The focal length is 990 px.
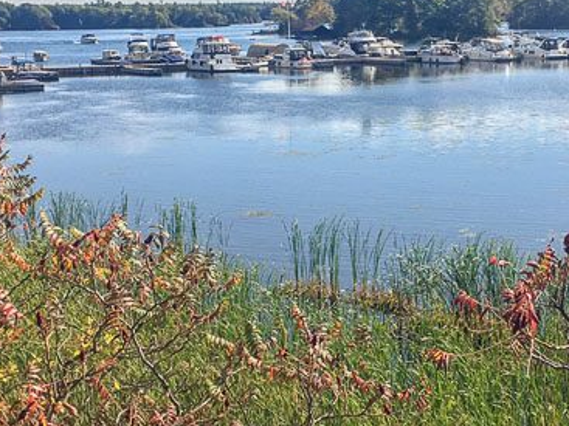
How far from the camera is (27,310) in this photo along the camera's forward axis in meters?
7.17

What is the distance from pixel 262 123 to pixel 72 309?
3149 cm

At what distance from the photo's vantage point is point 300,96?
52.8 metres

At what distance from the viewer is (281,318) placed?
9.56 metres

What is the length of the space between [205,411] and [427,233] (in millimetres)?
11610

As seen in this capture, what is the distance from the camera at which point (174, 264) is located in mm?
7128

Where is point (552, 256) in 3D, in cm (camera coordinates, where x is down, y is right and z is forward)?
(20, 123, 453)

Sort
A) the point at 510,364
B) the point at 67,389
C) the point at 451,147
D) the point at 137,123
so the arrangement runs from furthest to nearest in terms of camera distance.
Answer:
the point at 137,123, the point at 451,147, the point at 510,364, the point at 67,389

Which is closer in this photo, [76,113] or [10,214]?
[10,214]

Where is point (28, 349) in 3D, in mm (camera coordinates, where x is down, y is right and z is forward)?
(984, -1856, 7406)

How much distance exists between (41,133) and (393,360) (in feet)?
100

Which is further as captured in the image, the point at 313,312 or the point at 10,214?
the point at 313,312

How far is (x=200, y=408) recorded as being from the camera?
228 inches

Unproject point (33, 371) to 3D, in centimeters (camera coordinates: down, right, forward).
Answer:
(74, -118, 480)

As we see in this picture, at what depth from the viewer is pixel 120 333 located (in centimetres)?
554

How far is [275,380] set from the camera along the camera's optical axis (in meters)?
6.22

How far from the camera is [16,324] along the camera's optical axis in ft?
18.3

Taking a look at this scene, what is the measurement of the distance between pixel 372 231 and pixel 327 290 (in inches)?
200

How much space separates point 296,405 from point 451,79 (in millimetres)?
58399

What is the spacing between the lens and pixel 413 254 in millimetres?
14153

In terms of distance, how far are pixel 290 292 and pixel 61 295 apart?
5.15 metres

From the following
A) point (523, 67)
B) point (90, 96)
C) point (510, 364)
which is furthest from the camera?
point (523, 67)

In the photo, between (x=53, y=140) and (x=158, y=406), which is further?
(x=53, y=140)
